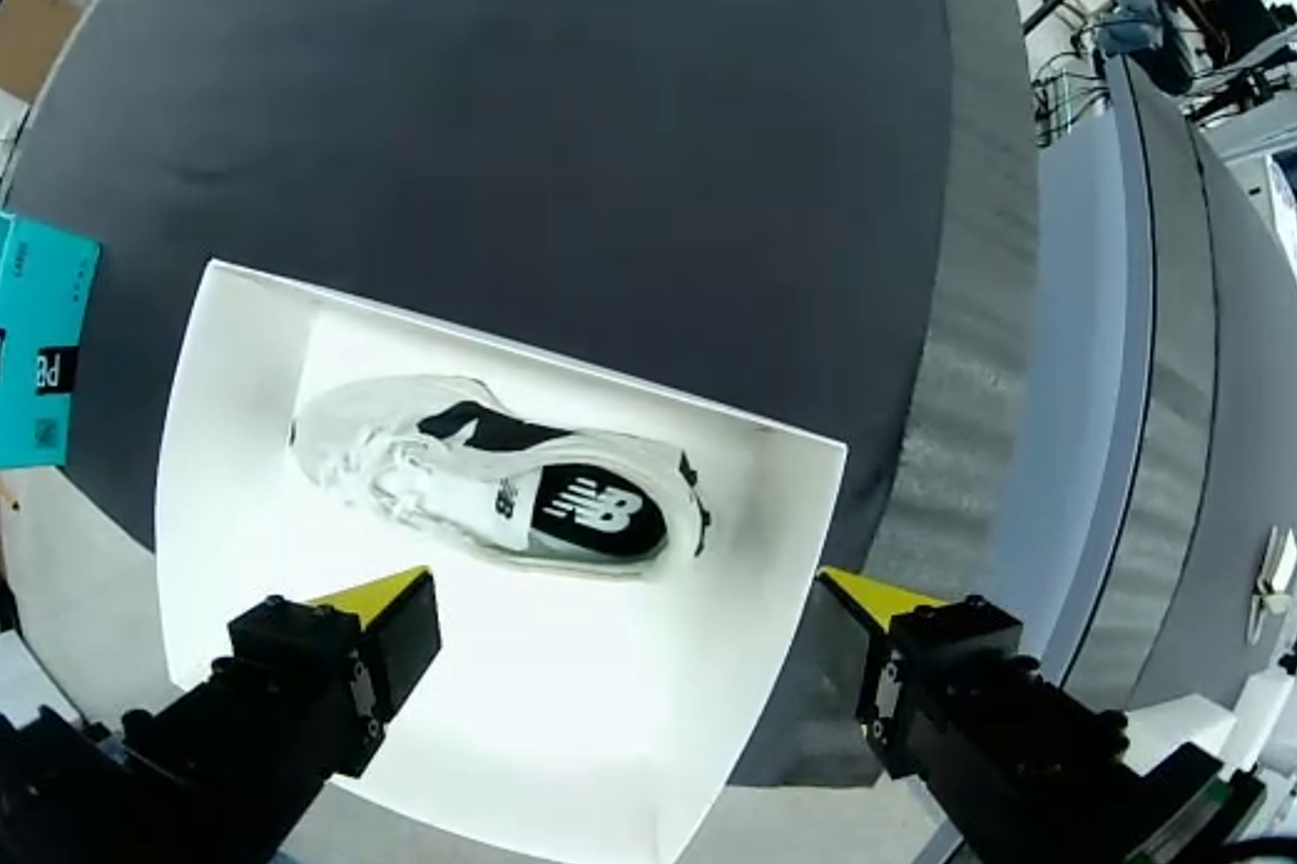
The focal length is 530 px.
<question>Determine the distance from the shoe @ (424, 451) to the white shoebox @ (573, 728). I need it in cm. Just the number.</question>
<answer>26.5</answer>
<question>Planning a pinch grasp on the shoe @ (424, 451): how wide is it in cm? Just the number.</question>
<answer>8.0</answer>
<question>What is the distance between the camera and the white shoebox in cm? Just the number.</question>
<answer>36.2</answer>
